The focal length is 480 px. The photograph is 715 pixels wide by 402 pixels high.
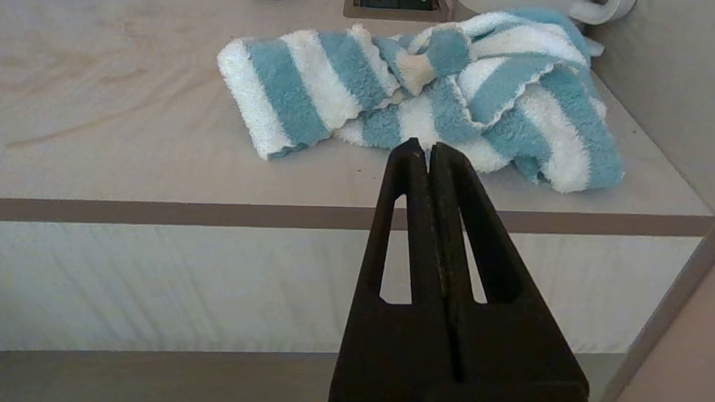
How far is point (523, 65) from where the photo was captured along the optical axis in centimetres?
32.8

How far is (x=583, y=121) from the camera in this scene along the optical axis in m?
0.33

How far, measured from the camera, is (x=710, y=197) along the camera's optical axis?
342 millimetres

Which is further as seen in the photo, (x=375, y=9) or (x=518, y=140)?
(x=375, y=9)

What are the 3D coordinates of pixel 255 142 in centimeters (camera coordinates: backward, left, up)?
(-37.9, 7.9, 4.6)

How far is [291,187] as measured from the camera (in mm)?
358

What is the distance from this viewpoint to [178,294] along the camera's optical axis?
40.5 centimetres

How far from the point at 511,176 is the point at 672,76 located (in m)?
0.17

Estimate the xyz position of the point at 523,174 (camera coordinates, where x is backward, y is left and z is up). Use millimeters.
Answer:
(-360, -129, 20)

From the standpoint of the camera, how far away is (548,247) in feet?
1.17

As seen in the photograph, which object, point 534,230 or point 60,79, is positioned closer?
point 534,230

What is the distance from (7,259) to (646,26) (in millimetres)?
566

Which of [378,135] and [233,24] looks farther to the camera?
[233,24]

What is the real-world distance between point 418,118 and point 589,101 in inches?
5.05

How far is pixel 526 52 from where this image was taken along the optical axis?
1.175 ft

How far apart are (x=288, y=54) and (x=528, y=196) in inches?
8.74

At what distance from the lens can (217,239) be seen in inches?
14.12

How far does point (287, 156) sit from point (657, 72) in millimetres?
333

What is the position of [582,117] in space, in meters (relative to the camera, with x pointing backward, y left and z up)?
(-0.330, -0.163, 0.060)

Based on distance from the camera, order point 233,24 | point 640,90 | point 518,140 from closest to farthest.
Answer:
point 518,140 < point 640,90 < point 233,24

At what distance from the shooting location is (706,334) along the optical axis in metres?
0.37

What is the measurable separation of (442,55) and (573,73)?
0.10 metres

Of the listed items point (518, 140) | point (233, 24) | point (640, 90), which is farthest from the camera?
point (233, 24)
